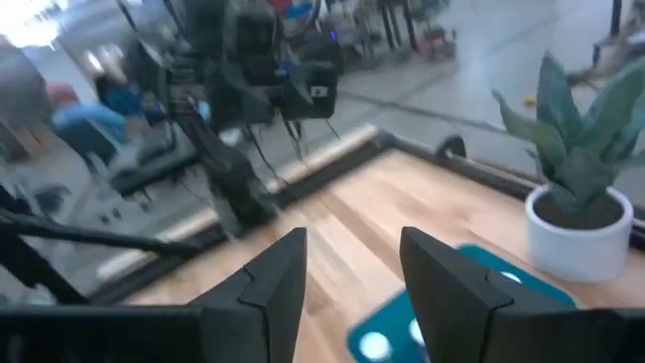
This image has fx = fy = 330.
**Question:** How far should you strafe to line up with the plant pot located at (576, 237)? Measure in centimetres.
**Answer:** From here, 25.3 centimetres to the right.

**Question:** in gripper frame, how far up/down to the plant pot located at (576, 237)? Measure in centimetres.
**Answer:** Move the gripper 11.5 centimetres down.

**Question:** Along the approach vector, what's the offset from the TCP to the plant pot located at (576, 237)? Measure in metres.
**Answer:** The plant pot located at (576, 237): 0.204 metres.

